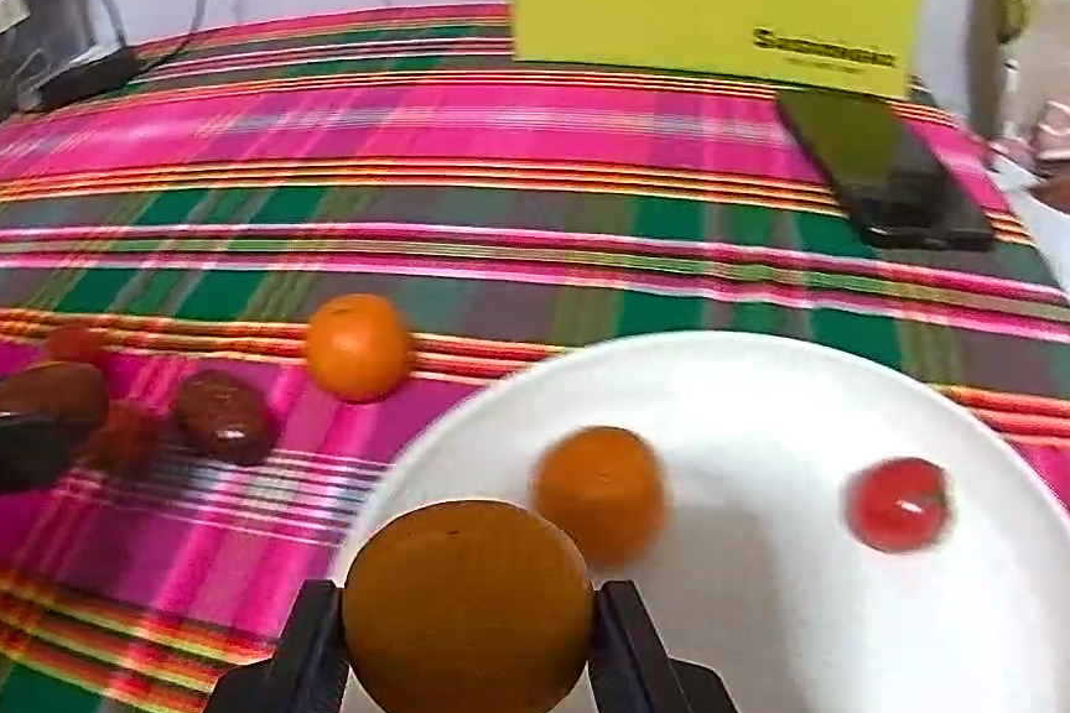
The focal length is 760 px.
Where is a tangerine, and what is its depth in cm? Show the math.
Pixel: (358, 342)
Edge pixels: (359, 293), (359, 402)
Span in pixels = 402 − 293 = 109 px
Physical span ≈ 3.5 cm
Depth = focal length × physical span ÷ span in pixels = 760 × 3.5 ÷ 109 = 24.4 cm
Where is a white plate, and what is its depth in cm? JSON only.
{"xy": [964, 654], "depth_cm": 15.5}
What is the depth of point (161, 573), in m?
0.213
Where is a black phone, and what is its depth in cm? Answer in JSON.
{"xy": [896, 191], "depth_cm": 30.6}
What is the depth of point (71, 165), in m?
0.461
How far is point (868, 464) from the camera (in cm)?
19.8
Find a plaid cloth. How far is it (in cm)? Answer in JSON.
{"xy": [530, 213], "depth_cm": 33.1}
